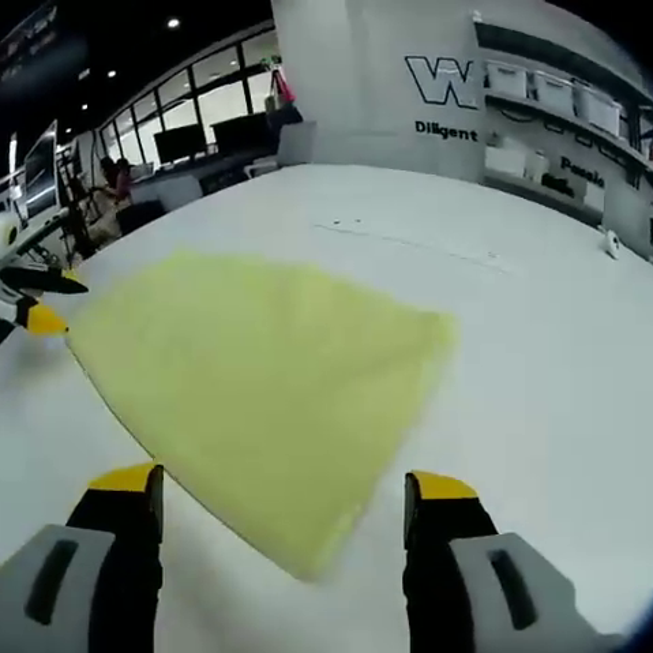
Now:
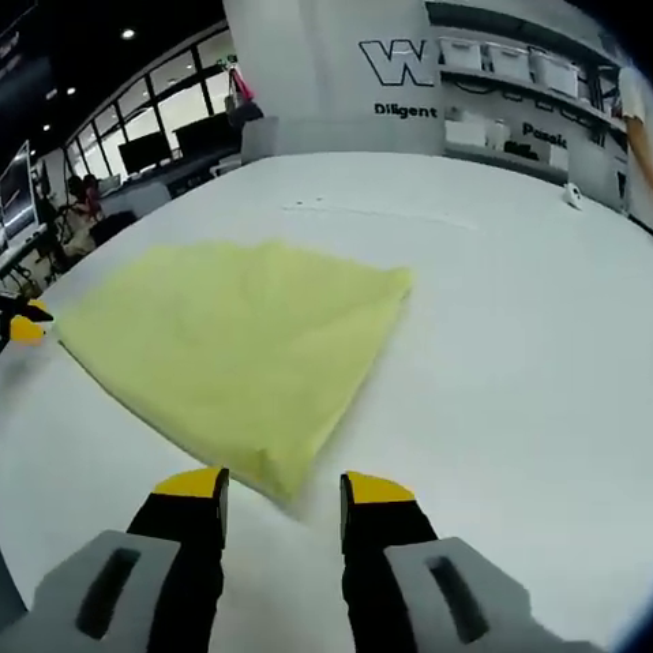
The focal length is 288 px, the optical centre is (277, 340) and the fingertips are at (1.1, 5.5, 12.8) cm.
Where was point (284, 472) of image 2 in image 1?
[310, 550]
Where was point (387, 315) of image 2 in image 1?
[428, 366]
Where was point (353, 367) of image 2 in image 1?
[390, 426]
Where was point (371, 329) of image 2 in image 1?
[410, 381]
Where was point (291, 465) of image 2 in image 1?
[316, 539]
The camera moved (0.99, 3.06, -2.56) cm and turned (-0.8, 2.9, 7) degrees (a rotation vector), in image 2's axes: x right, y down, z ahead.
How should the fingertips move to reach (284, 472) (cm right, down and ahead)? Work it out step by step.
Same point in image 1: (310, 550)
Lens distortion: too large to triangulate
Depth by eye ≈ 13.3 cm
Right of the camera ≈ 0.3 cm
Down from the camera ≈ 6.6 cm
Offset = (right, down, depth) − fingertips = (0.3, 6.6, 13.3) − (1.1, 5.5, 12.8) = (-0.8, 1.1, 0.5) cm
Between the fingers? maybe
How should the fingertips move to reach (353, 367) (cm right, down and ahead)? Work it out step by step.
Same point in image 1: (390, 426)
Lens distortion: too large to triangulate
Depth by eye ≈ 17.1 cm
Right of the camera ≈ 4.7 cm
Down from the camera ≈ 1.6 cm
Offset = (right, down, depth) − fingertips = (4.7, 1.6, 17.1) − (1.1, 5.5, 12.8) = (3.6, -3.9, 4.3) cm
Between the fingers? no
